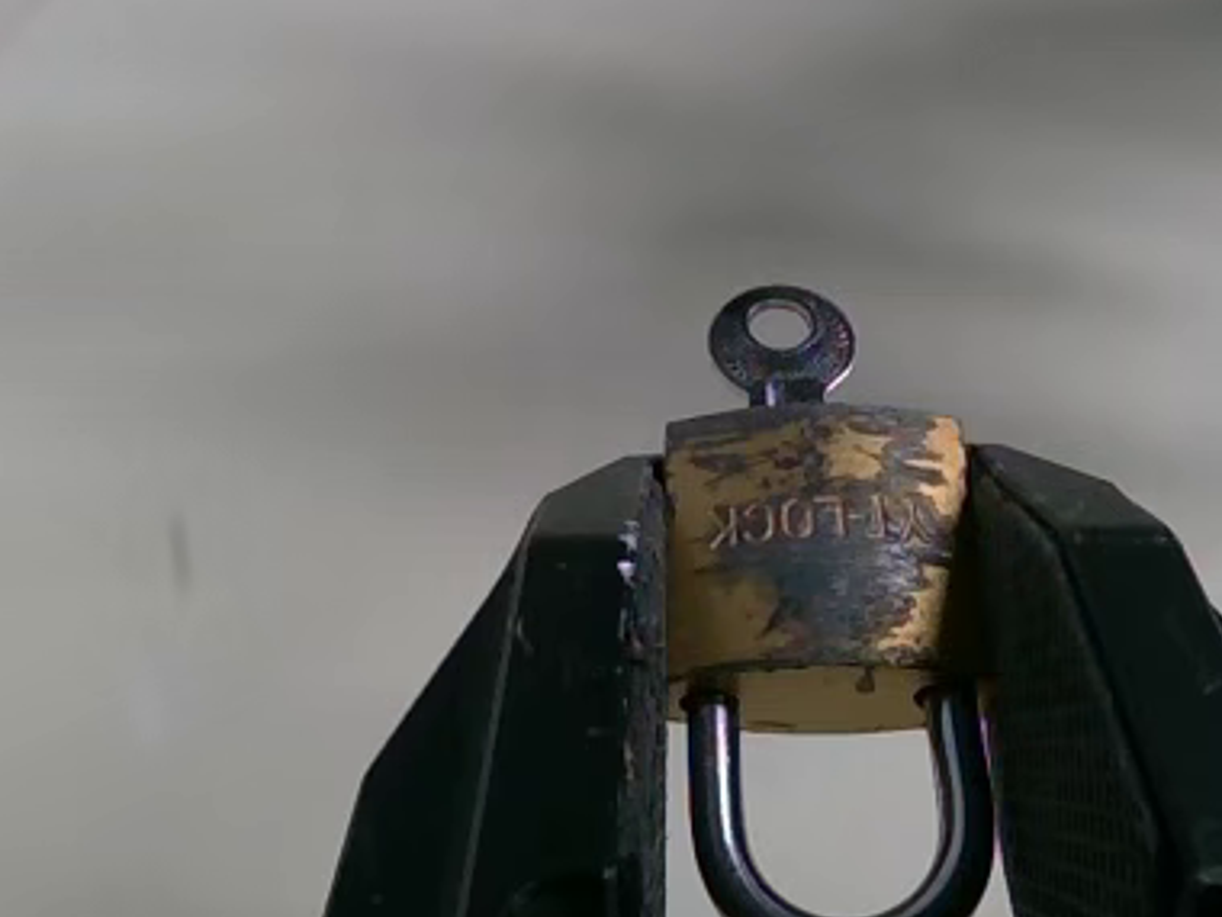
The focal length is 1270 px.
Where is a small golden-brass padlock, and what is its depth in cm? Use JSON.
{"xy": [811, 535], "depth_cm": 8.8}
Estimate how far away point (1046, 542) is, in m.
0.076
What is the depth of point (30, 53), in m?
0.242
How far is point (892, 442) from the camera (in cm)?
9.1
